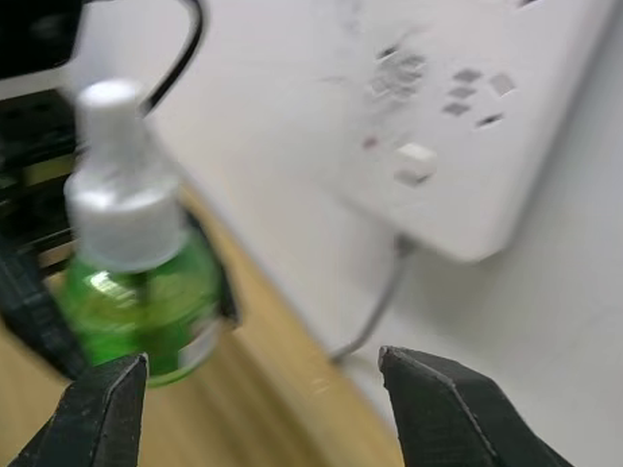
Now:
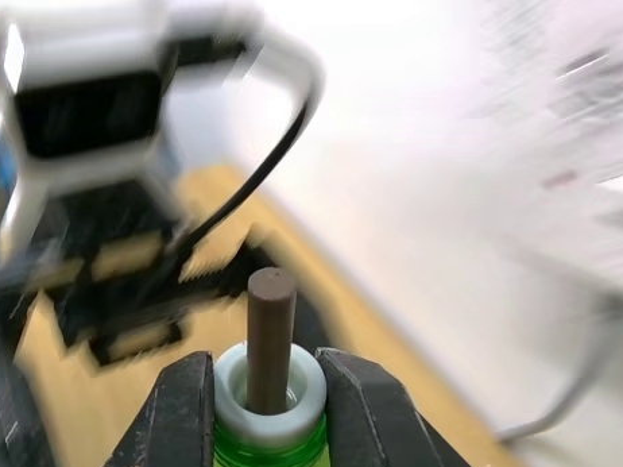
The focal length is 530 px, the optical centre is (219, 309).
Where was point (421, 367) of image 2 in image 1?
[270, 297]
